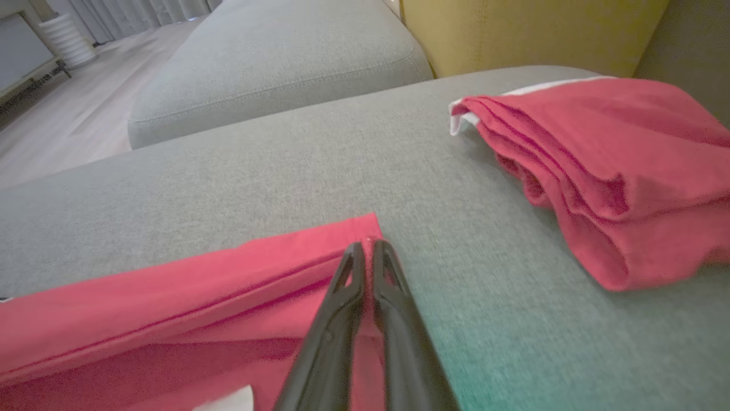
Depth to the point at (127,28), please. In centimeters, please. The camera depth at the point at (127,28) is 281.1cm.
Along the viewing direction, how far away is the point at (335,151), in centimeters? Along the camera's viewing axis, the point at (335,151) is 22.1cm out.
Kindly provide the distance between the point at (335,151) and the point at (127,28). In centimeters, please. The 3D distance between the point at (335,151) and the point at (127,28) comes to 413.9cm.
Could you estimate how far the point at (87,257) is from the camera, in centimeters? In camera coordinates, the point at (87,257) has a depth of 18.0cm.
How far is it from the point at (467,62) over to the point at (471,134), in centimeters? Measured point to point, the point at (467,62) and the point at (471,134) are 28.0cm apart.
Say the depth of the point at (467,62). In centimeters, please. The point at (467,62) has a depth from the camera of 41.5cm.
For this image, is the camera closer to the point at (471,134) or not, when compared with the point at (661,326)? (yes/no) No
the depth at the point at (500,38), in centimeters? The camera is separated from the point at (500,38) by 37.2cm.
